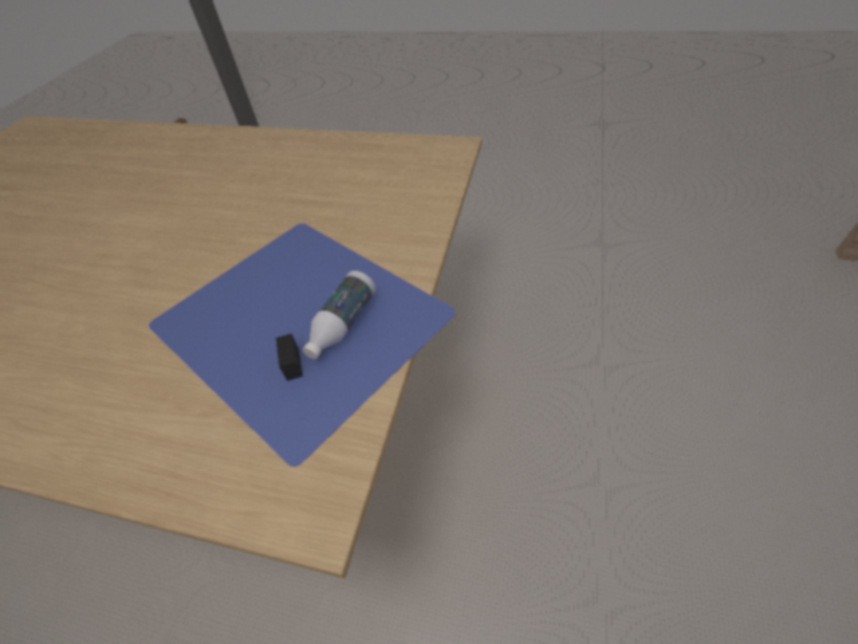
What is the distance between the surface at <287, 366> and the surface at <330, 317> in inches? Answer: 4.6
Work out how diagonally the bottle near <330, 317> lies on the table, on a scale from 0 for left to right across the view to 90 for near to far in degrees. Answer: 66
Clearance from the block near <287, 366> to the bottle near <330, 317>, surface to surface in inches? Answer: 0.5
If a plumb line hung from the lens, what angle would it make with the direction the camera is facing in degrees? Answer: 41
